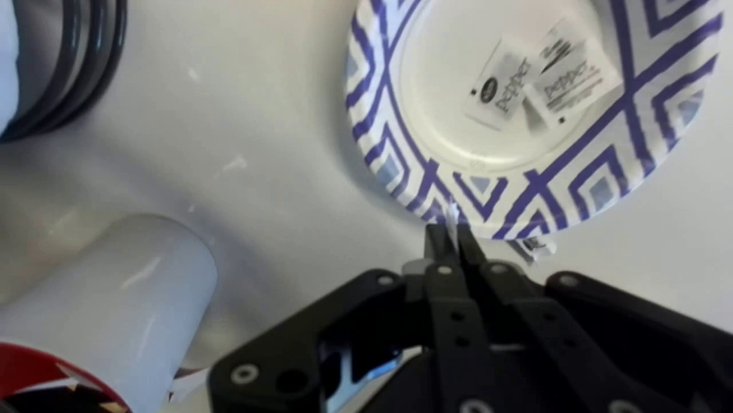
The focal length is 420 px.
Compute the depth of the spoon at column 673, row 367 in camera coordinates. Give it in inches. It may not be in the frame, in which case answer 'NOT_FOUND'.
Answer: NOT_FOUND
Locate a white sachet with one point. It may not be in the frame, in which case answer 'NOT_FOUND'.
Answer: column 452, row 215
